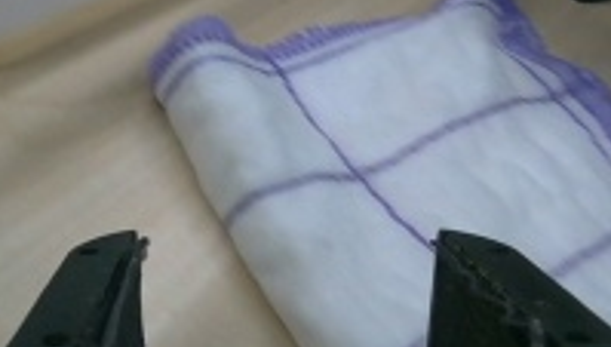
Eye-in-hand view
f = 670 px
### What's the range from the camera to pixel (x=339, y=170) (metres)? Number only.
0.174

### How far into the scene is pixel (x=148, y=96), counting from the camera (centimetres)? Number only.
17.3

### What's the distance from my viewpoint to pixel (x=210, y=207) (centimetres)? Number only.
15.8

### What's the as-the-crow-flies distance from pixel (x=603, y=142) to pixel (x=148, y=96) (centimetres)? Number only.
13.0

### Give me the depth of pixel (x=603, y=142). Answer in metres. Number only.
0.203

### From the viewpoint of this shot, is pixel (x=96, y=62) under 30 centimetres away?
Yes.

